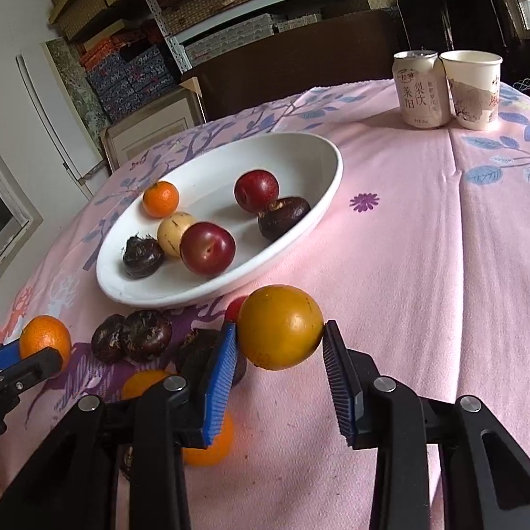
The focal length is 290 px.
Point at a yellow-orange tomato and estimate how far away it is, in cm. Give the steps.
Pixel: (280, 322)
Edges: (237, 327), (322, 327)
Span in pixels = 322 - 237 = 85 px
Actual span ~ 3.5 cm
Depth = focal length * actual span / span in pixels = 290 * 3.5 / 85 = 11.9 cm
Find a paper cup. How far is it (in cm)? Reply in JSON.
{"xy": [473, 72], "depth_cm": 20.7}
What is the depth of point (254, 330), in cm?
11.3
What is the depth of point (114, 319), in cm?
20.6
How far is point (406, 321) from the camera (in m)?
0.15
